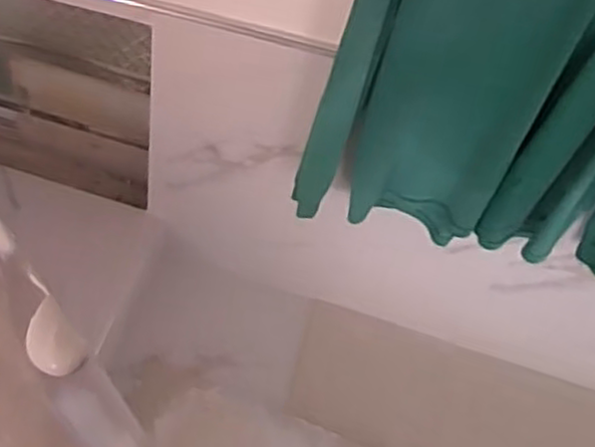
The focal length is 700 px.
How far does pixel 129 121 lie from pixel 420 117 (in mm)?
678

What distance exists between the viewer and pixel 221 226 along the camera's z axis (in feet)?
4.635

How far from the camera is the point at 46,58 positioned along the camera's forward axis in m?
1.377

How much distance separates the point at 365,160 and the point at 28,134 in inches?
32.30

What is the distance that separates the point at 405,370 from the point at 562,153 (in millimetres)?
553

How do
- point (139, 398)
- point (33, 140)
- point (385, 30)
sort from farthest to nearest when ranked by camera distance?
1. point (33, 140)
2. point (139, 398)
3. point (385, 30)

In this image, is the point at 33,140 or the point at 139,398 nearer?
the point at 139,398

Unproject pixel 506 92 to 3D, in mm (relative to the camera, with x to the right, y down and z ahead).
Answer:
(257, -166, 960)

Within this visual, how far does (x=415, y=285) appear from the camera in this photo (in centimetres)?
139.8

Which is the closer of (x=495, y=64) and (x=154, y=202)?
(x=495, y=64)

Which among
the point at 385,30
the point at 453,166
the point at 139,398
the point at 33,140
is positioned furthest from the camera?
the point at 33,140

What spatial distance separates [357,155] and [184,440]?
613 mm

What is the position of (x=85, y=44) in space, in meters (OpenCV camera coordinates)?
(-0.418, -0.354, 1.336)

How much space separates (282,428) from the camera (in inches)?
49.29

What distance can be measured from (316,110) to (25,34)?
665 millimetres

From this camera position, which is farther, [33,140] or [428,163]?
[33,140]

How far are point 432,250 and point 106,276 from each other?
631 millimetres

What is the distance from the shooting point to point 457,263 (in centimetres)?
136.9

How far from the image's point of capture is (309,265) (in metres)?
1.423

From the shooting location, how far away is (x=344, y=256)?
1407mm

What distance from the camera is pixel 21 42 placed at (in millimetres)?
1356

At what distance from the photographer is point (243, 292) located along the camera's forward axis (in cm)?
146.9

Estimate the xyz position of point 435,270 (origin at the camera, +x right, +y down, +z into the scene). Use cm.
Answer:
(24.7, 8.8, 138.0)
